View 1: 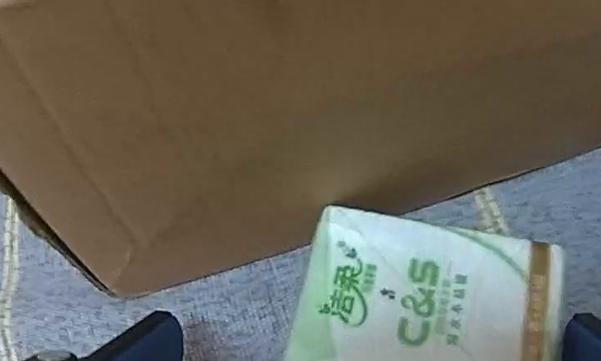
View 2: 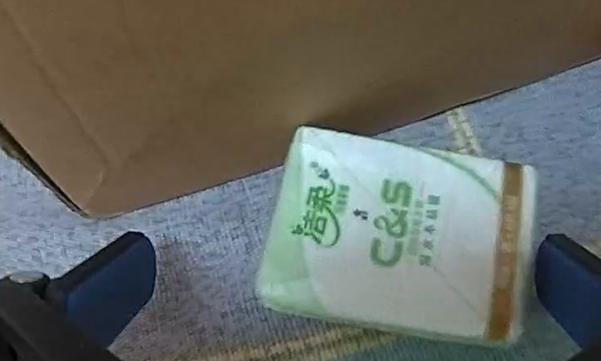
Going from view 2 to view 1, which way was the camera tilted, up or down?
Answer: up
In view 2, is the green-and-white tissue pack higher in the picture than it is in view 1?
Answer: yes
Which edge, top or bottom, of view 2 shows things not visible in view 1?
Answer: bottom
